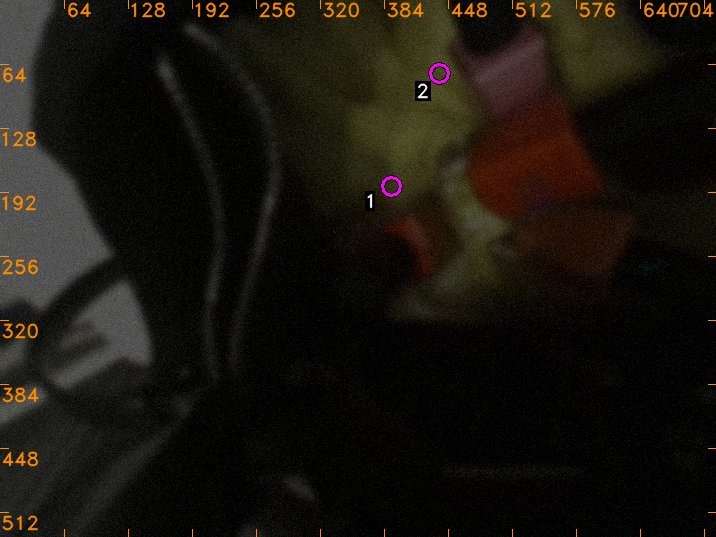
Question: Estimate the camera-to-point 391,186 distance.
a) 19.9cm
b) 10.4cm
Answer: a)

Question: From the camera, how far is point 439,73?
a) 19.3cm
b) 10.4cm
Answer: a)

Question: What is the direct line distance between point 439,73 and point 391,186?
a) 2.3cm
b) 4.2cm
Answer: b)

